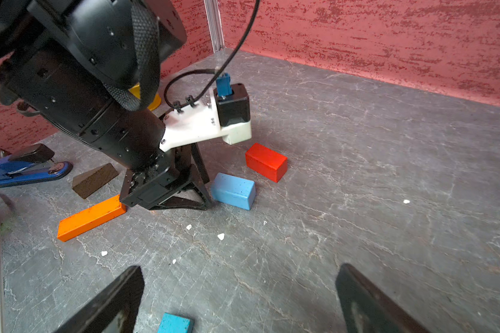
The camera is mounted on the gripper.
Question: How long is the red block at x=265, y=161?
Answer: 0.065m

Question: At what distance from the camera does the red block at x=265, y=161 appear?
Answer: 0.300m

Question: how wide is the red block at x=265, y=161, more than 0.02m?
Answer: yes

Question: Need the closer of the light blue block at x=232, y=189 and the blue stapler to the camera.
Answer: the light blue block

